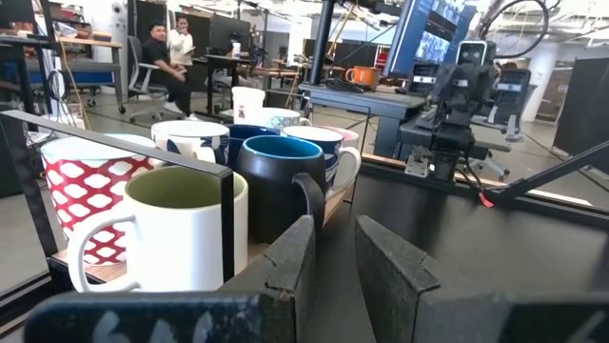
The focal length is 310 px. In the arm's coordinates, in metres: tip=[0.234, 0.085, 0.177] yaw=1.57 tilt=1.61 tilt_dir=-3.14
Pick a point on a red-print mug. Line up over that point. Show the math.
Red-print mug: at (89, 168)
Going straight down, the gripper lands: below the image
Error right in the image ≈ -0.181 m
Error up in the image ≈ 0.136 m
Image right, in the arm's axes = (cos(yaw), sin(yaw)) = (cos(1.57), sin(1.57)) = (0.001, 1.000)
Image up, in the arm's axes = (-sin(yaw), cos(yaw)) = (-1.000, 0.001)
Move = error right * image right + error up * image up = -0.181 * (0.001, 1.000) + 0.136 * (-1.000, 0.001) = (-0.136, -0.181) m
Target = tip + move = (0.234, 0.085) + (-0.136, -0.181) = (0.098, -0.096) m
Distance to move = sqrt((-0.136)^2 + (-0.181)^2) = 0.226 m
Already lined up (within 0.02 m)? 0.226 >= 0.02, so no
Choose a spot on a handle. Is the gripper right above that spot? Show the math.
Handle: at (110, 217)
Going straight down, the gripper lands: below the image
Error right in the image ≈ -0.143 m
Error up in the image ≈ 0.098 m
Image right, in the arm's axes = (cos(yaw), sin(yaw)) = (cos(1.57), sin(1.57)) = (0.001, 1.000)
Image up, in the arm's axes = (-sin(yaw), cos(yaw)) = (-1.000, 0.001)
Move = error right * image right + error up * image up = -0.143 * (0.001, 1.000) + 0.098 * (-1.000, 0.001) = (-0.098, -0.143) m
Target = tip + move = (0.234, 0.085) + (-0.098, -0.143) = (0.136, -0.058) m
Distance to move = sqrt((-0.098)^2 + (-0.143)^2) = 0.173 m
Lined up (within 0.02 m)? 0.173 >= 0.02, so no
